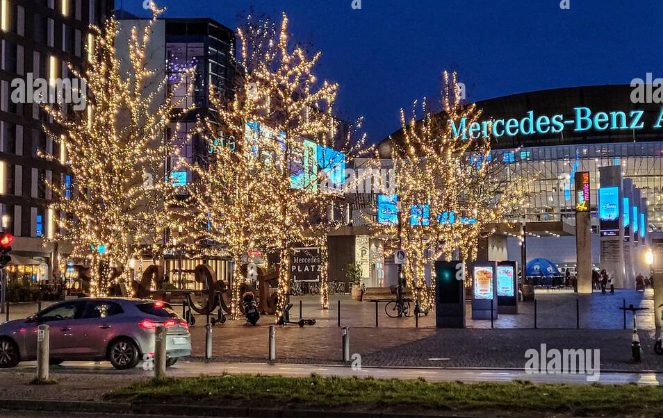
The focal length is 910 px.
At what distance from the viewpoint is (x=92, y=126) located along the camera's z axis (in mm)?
38416

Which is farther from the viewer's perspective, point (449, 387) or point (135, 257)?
point (135, 257)

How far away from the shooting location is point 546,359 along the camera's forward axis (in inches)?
804

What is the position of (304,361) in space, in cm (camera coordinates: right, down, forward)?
(-63, 352, 2102)

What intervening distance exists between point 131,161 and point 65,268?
1592 inches

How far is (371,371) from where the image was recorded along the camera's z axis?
18822 millimetres

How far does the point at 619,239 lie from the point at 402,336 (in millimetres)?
47822

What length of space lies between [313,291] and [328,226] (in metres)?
23.0

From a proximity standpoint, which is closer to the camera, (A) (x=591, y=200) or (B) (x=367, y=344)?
(B) (x=367, y=344)

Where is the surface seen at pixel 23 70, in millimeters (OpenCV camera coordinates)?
(-26049, -11722, 77846)

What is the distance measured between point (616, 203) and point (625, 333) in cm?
4444

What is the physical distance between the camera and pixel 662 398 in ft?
40.1

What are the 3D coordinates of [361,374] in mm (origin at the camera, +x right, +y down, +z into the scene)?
(583, 3268, 17923)

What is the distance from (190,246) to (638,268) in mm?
48970

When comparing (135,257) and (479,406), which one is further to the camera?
(135,257)

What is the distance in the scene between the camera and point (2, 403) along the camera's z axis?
1356cm

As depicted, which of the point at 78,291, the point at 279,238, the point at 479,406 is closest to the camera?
the point at 479,406

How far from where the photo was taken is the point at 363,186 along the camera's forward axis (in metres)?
75.3

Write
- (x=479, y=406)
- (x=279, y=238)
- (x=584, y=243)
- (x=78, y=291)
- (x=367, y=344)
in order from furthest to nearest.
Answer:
(x=584, y=243) → (x=78, y=291) → (x=279, y=238) → (x=367, y=344) → (x=479, y=406)

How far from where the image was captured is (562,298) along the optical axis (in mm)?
54283

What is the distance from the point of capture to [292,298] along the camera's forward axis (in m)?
60.2

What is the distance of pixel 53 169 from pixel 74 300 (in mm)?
63295

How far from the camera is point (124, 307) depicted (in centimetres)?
1979
